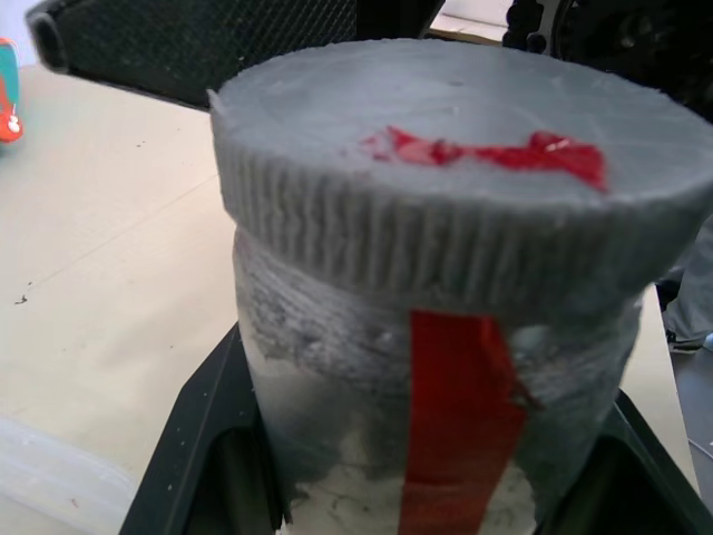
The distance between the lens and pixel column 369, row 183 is 4.6cm.
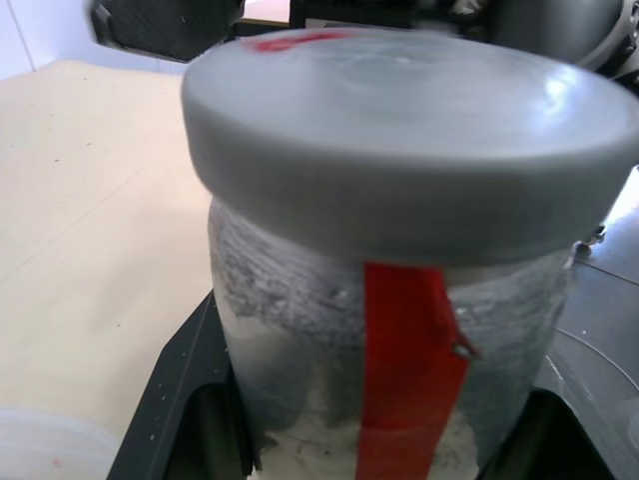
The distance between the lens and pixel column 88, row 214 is 33.0cm.
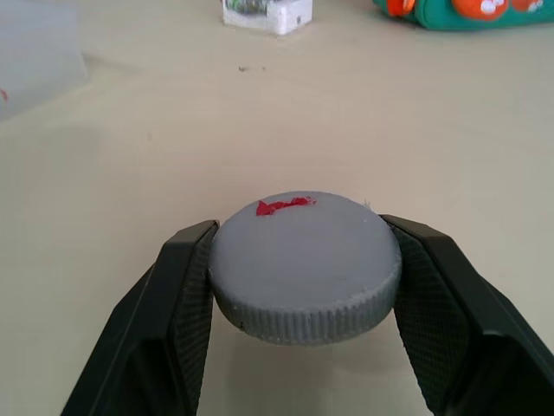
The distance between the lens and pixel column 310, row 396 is 8.3cm.
